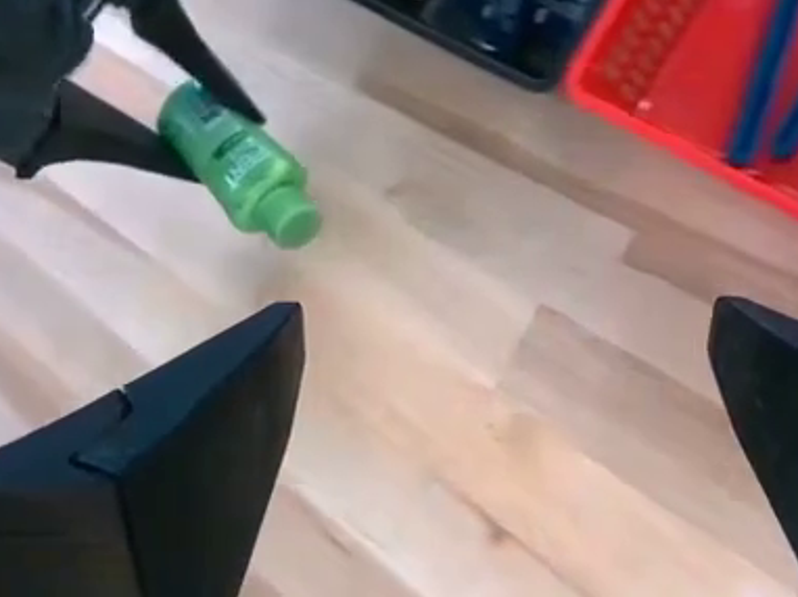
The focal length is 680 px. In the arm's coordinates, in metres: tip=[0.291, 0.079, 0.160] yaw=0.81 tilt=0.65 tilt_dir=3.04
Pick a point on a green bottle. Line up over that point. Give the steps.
Green bottle: pixel (255, 176)
Where the gripper would land: (673, 326)
Gap right in the picture ≈ -0.156 m
Gap up in the picture ≈ 0.061 m
Picture right, in the arm's axes = (cos(yaw), sin(yaw)) = (cos(0.81), sin(0.81)) = (0.689, 0.724)
Picture up, in the arm's axes = (-sin(yaw), cos(yaw)) = (-0.724, 0.689)
Move = gap right × picture right + gap up × picture up = -0.156 × (0.689, 0.724) + 0.061 × (-0.724, 0.689) = (-0.152, -0.071) m
Goal = tip + move = (0.291, 0.079) + (-0.152, -0.071) = (0.139, 0.008) m
Distance to move = √((-0.152)² + (-0.071)²) = 0.168 m
Lined up already (within 0.02 m)? 0.168 ≥ 0.02, so no
